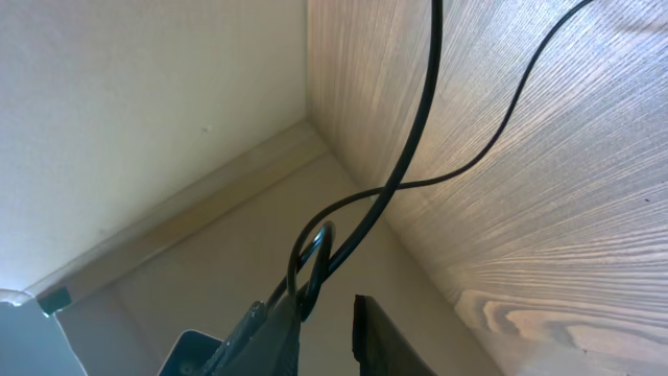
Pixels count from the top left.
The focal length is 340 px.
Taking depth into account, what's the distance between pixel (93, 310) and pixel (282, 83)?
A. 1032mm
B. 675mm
B
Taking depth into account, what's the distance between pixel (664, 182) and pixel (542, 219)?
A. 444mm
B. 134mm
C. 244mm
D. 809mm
B
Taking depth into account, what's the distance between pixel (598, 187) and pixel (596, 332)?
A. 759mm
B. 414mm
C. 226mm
C
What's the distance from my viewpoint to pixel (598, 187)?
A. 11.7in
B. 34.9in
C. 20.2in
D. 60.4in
A
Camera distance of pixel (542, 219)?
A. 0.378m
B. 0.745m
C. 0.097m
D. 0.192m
A
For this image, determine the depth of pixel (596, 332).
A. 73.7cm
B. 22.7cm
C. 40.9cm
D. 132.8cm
C
